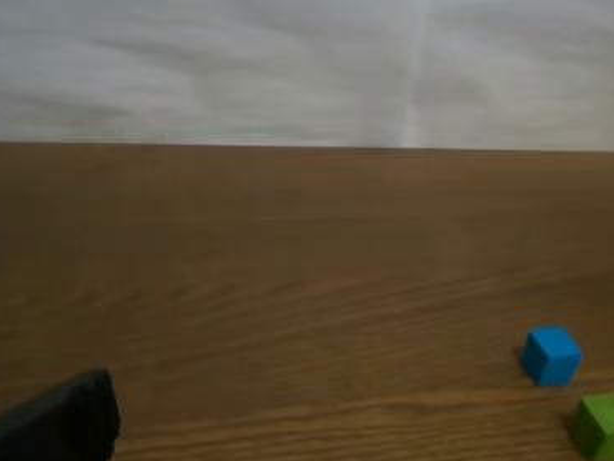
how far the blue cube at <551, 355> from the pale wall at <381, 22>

About 41.2cm.

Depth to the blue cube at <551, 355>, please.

About 33.7cm.

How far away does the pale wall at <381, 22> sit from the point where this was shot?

About 59.2cm.

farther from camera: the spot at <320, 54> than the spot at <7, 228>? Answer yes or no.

Yes.

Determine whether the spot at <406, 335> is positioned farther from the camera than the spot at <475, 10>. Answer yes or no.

No.

